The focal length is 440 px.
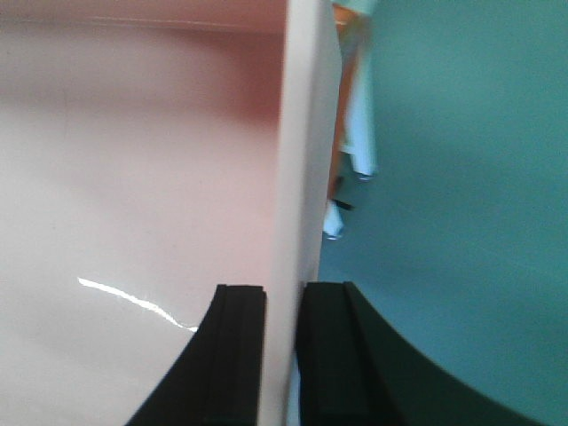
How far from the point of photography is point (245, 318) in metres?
0.095

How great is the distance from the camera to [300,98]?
105 mm

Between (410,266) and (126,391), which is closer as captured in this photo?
(126,391)

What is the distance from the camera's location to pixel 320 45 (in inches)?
4.40

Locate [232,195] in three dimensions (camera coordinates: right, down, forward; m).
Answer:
(-0.020, -0.001, 0.177)

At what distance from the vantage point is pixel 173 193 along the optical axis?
177mm

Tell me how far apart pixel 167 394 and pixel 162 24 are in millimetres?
161

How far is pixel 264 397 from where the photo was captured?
0.101 meters

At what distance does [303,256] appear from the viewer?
0.381 feet

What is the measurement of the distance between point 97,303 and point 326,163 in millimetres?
113

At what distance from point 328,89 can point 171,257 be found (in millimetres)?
92

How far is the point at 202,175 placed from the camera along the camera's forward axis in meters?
0.178

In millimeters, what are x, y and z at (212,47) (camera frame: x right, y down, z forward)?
(-26, -56, 164)

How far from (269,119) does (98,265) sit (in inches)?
3.66

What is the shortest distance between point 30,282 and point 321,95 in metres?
0.151

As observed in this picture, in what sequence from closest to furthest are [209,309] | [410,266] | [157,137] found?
[209,309]
[157,137]
[410,266]

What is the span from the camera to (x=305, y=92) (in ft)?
0.341

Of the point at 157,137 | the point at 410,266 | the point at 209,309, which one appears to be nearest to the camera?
the point at 209,309

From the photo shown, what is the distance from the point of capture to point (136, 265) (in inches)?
7.11

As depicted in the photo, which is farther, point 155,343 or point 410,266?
point 410,266

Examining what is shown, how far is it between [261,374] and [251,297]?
2.0 centimetres

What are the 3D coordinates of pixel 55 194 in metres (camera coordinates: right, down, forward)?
(-0.096, -0.002, 0.186)

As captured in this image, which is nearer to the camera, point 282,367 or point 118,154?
point 282,367
